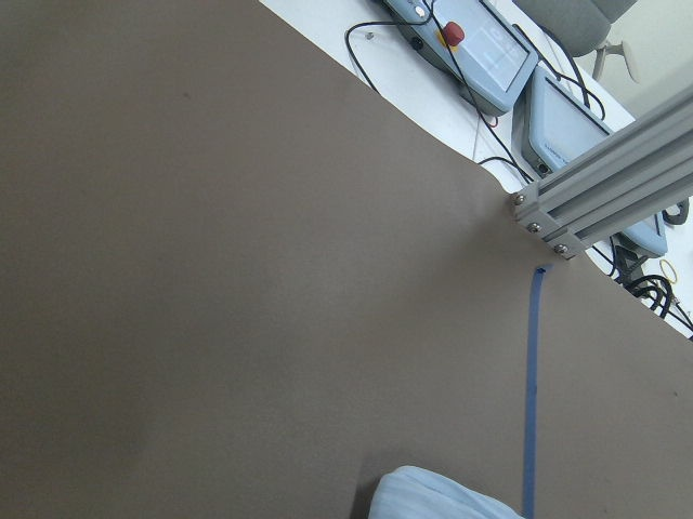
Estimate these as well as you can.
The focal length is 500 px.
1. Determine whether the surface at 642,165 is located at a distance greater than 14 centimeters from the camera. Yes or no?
Yes.
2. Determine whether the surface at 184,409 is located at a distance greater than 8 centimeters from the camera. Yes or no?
Yes.
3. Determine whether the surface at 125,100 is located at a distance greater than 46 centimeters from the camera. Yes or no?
No.
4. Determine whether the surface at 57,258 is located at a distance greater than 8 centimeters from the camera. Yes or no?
Yes.
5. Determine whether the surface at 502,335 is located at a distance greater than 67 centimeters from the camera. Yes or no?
No.
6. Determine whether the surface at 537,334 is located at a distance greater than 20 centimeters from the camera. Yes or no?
Yes.
